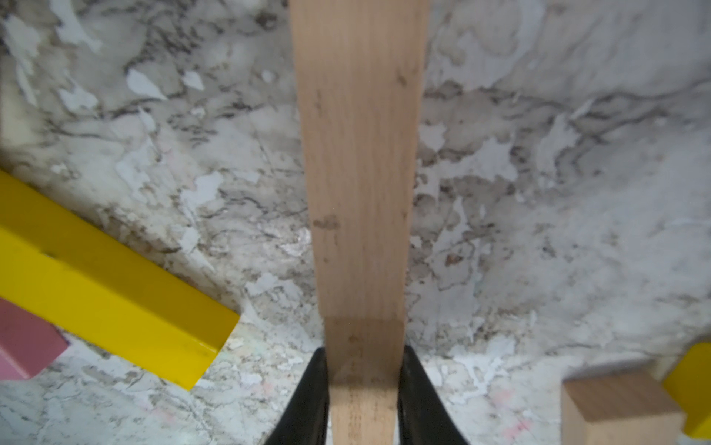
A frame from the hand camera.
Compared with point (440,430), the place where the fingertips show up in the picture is higher.
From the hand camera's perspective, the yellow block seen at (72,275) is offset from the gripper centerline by 43 millimetres up.
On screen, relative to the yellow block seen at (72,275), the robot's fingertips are lower.
